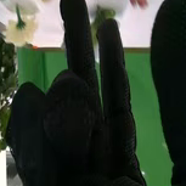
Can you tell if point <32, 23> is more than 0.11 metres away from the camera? Yes
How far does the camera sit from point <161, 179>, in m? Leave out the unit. 1.24
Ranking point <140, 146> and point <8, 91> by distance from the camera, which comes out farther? point <8, 91>
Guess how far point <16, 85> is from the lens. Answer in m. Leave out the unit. 2.69
